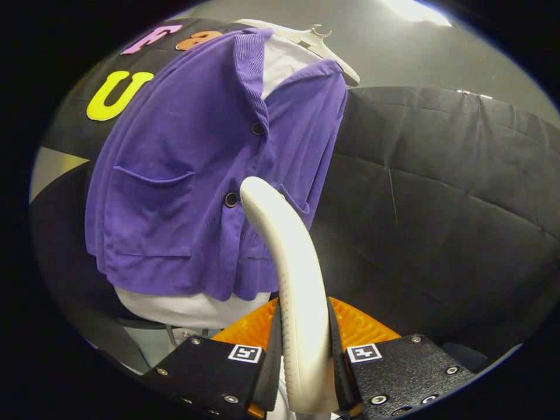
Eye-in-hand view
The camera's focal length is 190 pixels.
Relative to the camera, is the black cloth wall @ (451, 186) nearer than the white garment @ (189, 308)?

no

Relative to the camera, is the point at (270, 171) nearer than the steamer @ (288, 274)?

no

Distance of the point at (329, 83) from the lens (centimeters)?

22.7 centimeters

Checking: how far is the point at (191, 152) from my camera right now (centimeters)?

17.1 centimeters

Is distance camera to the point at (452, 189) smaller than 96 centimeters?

yes

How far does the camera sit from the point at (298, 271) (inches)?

4.4 inches

